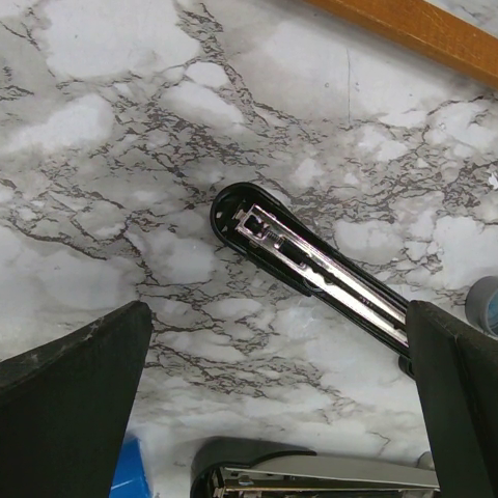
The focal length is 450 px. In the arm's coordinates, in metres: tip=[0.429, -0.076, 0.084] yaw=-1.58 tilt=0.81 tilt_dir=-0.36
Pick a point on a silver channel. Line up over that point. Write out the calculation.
Silver channel: pixel (277, 232)
Where the gripper would land: (235, 277)
Error right in the image ≈ 0.015 m
Error up in the image ≈ 0.022 m
Image right, in the arm's axes = (cos(yaw), sin(yaw)) = (cos(-1.58), sin(-1.58)) = (-0.009, -1.000)
Image up, in the arm's axes = (-sin(yaw), cos(yaw)) = (1.000, -0.009)
Move = error right × image right + error up × image up = 0.015 × (-0.009, -1.000) + 0.022 × (1.000, -0.009) = (0.022, -0.015) m
Target = tip + move = (0.429, -0.076) + (0.022, -0.015) = (0.451, -0.091) m
Length of the move = √(0.022² + (-0.015)²) = 0.027 m
Lined up to begin with (within 0.02 m)? 0.027 ≥ 0.02, so no
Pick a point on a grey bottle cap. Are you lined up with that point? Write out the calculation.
Grey bottle cap: pixel (497, 301)
Where the gripper would land: (235, 277)
Error right in the image ≈ 0.154 m
Error up in the image ≈ -0.023 m
Image right, in the arm's axes = (cos(yaw), sin(yaw)) = (cos(-1.58), sin(-1.58)) = (-0.009, -1.000)
Image up, in the arm's axes = (-sin(yaw), cos(yaw)) = (1.000, -0.009)
Move = error right × image right + error up × image up = 0.154 × (-0.009, -1.000) + (-0.023) × (1.000, -0.009) = (-0.024, -0.154) m
Target = tip + move = (0.429, -0.076) + (-0.024, -0.154) = (0.405, -0.230) m
Length of the move = √((-0.024)² + (-0.154)²) = 0.156 m
Lined up (within 0.02 m)? 0.156 ≥ 0.02, so no
